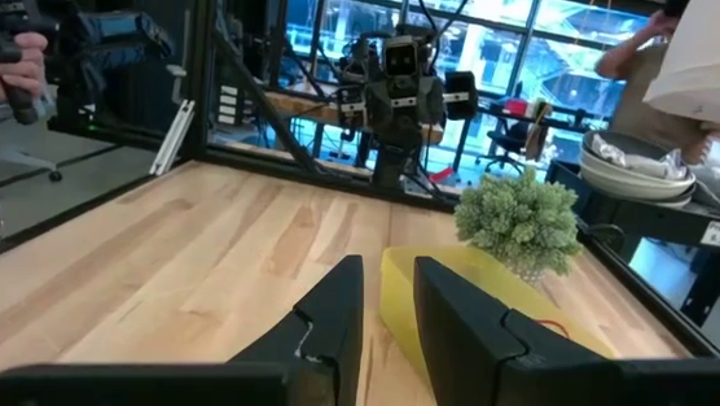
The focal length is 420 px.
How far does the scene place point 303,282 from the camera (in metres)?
0.46

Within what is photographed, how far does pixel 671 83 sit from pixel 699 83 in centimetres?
2.6

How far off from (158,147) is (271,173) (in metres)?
0.22

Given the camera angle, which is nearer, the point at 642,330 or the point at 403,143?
the point at 642,330

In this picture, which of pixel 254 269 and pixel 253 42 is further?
pixel 253 42

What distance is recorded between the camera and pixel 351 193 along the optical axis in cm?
77.4

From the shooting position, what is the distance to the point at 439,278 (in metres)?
0.09

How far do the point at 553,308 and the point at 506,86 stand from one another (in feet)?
14.93

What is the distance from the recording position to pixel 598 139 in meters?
1.31

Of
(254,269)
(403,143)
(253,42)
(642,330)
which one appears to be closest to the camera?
(254,269)

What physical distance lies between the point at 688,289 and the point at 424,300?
2.32 meters

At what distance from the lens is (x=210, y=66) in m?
0.74

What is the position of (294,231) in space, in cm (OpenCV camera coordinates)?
(-8.9, 3.9, 57.4)

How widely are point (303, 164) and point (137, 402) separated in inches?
29.96

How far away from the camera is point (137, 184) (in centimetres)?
61.9

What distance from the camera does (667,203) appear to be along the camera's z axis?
1.23 metres

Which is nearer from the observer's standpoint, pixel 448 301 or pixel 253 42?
pixel 448 301

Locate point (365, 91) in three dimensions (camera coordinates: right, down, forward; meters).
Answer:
(0.008, -0.148, 0.564)

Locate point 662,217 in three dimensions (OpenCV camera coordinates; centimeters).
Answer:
(87.8, 4.2, 122.0)

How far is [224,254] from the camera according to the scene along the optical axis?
47.8cm

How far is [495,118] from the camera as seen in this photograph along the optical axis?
4.39 meters

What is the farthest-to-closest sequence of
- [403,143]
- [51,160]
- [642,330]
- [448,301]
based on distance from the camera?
[51,160]
[403,143]
[642,330]
[448,301]

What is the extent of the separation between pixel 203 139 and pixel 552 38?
452.5 cm
